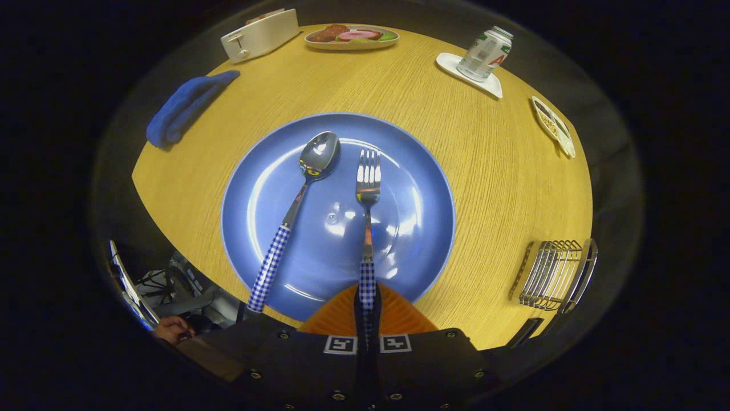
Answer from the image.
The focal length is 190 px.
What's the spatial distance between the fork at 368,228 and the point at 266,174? Approximately 11.4 cm
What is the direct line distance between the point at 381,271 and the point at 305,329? Approximately 9.1 cm
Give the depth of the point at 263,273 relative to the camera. Approximately 12.2 cm
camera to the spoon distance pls Approximately 15.4 cm
